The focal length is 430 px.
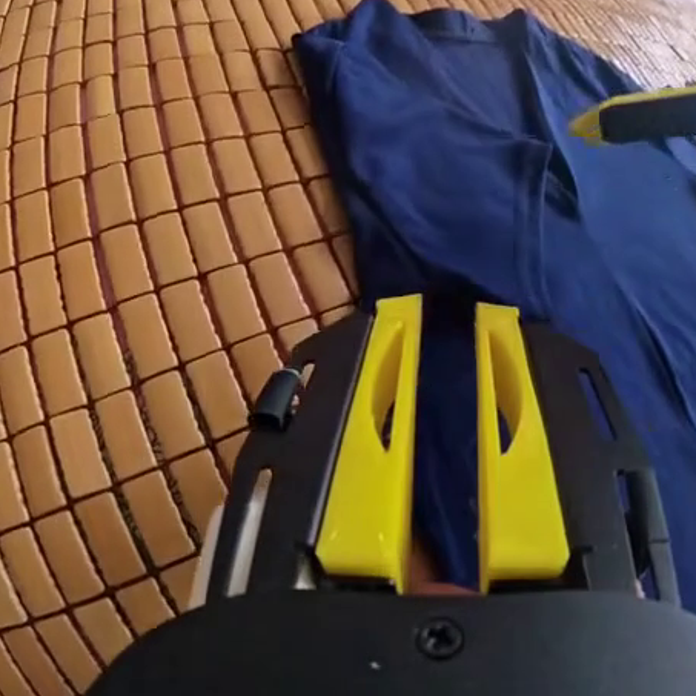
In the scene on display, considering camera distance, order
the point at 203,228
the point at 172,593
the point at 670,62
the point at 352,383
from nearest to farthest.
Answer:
the point at 352,383 → the point at 172,593 → the point at 203,228 → the point at 670,62

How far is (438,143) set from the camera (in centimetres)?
28.0

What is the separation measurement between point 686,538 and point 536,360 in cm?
28.1

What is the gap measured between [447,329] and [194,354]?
0.139 meters

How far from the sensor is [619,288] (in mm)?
286

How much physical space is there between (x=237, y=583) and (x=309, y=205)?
23.0cm

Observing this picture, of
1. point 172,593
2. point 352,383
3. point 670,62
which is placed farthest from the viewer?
point 670,62

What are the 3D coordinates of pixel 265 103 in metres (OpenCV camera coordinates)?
(-0.065, -0.165, 0.273)

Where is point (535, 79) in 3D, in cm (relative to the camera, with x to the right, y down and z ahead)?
(17.0, -26.0, 33.7)

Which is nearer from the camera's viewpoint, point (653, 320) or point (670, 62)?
point (653, 320)

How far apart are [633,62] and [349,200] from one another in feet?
1.791

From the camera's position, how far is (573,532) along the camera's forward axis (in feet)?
0.201

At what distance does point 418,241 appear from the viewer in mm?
254

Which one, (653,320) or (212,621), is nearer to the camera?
(212,621)

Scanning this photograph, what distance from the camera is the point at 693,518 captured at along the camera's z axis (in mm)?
242

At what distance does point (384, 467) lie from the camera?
0.257 feet

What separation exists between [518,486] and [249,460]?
0.164ft

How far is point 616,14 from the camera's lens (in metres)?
0.487

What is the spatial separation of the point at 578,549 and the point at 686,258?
0.404 meters

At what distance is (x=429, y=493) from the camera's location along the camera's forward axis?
21.8 centimetres

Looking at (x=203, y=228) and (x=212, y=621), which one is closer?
(x=212, y=621)

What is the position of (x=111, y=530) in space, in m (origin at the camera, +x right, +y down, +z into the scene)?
(-0.116, 0.087, 0.187)

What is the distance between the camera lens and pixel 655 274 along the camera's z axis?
0.305m
